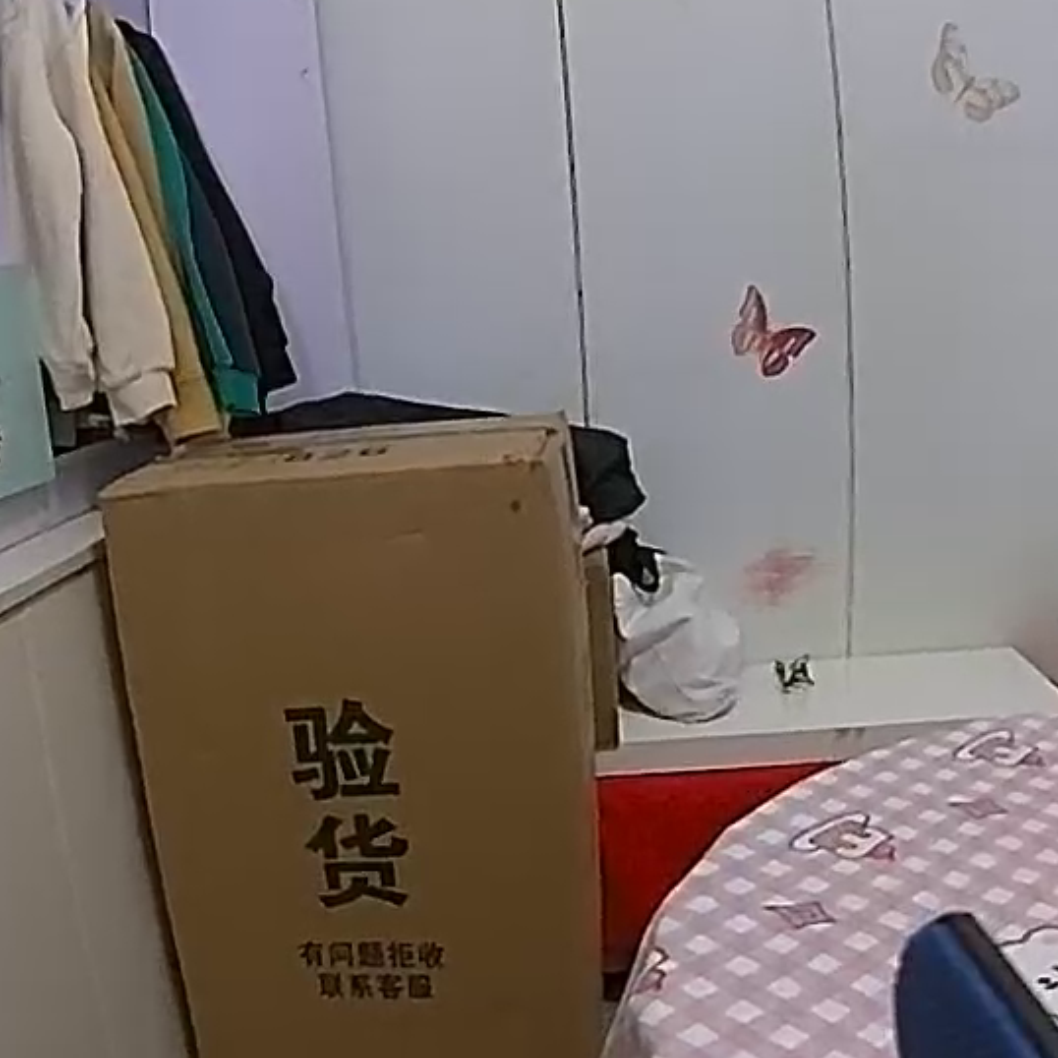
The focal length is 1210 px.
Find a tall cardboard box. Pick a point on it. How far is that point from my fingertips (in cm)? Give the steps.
Where the fingertips would meet: at (399, 912), depth: about 13.1 cm
Tall cardboard box: at (354, 626), depth: about 112.0 cm
Forward = object depth - fingertip depth = 112.0 - 13.1 = 98.9 cm
Right of the fingertips: about -4.3 cm
Down from the fingertips: about -0.7 cm
Straight-line distance = sqrt(forward^2 + right^2 + down^2) = sqrt(98.9^2 + (-4.3)^2 + (-0.7)^2) = 99.0 cm
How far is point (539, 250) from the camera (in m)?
1.692
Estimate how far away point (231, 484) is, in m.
1.103
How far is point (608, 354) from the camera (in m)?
1.715
